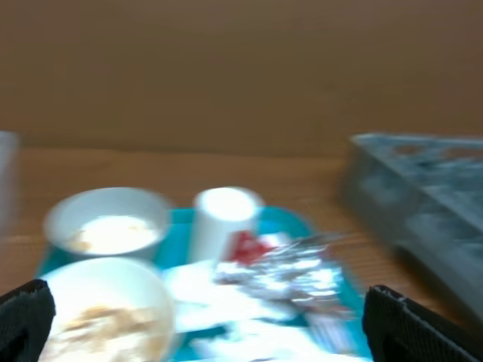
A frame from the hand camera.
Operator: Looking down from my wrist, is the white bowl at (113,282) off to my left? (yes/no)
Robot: Yes.
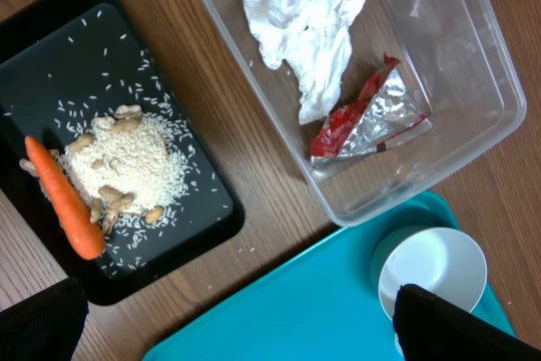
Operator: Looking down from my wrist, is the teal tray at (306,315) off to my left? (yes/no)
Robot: No.
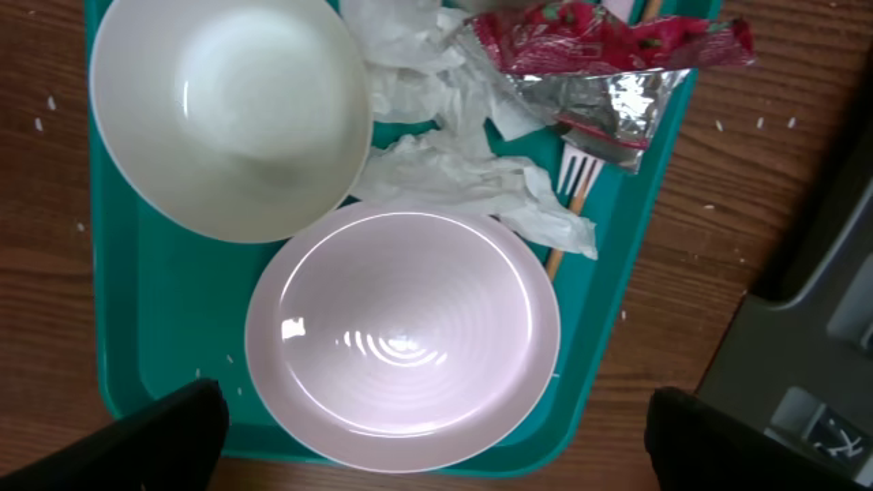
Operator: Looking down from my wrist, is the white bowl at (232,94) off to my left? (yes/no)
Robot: Yes.
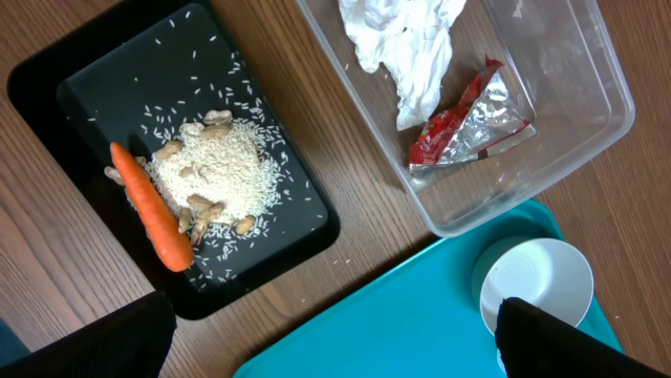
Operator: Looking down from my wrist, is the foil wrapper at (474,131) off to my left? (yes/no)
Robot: No.
